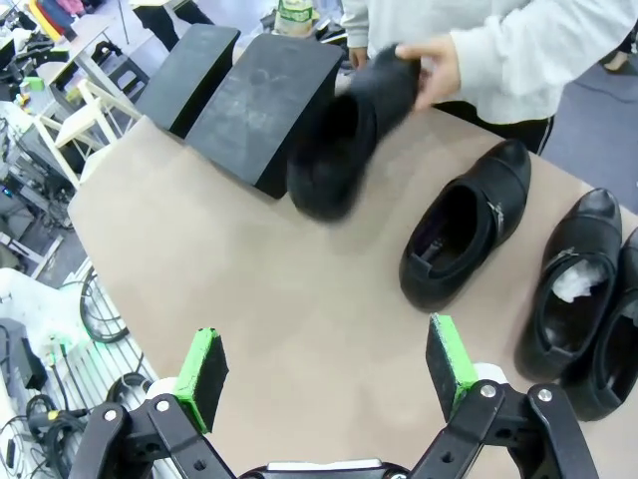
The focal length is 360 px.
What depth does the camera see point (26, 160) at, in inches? 74 in
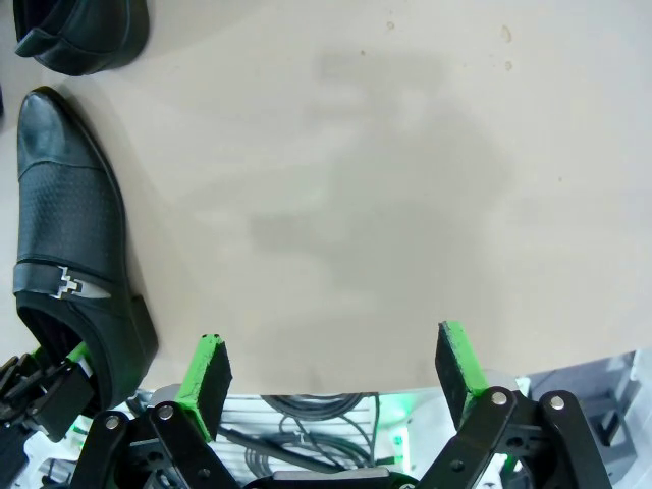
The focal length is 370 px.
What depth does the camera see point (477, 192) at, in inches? 9 in
